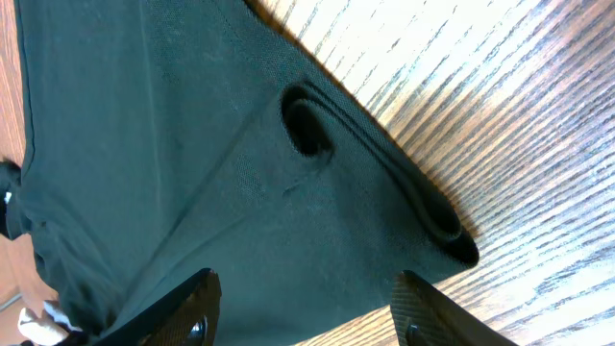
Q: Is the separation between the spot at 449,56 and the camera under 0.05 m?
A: no
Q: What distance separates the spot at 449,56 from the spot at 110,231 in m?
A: About 0.340 m apart.
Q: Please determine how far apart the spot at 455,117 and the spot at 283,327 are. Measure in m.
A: It's about 0.180 m.
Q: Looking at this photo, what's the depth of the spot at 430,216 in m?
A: Roughly 0.126 m from the viewpoint.
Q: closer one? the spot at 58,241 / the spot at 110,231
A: The spot at 110,231, by the look of it.
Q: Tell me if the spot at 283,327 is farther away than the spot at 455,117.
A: yes
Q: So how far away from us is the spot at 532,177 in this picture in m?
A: It's roughly 0.105 m from the lens.
